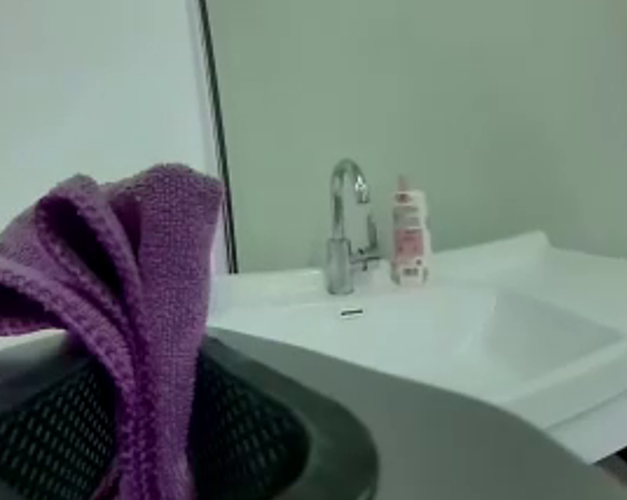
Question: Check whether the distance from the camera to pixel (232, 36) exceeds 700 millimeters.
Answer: yep

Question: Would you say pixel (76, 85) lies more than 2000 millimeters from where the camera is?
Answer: nope

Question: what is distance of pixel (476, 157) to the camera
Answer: 1016 millimeters

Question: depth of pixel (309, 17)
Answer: 887 millimeters

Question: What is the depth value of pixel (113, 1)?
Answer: 674 millimeters

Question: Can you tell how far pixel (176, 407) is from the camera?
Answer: 86 millimeters

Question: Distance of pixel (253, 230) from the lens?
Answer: 960 millimeters

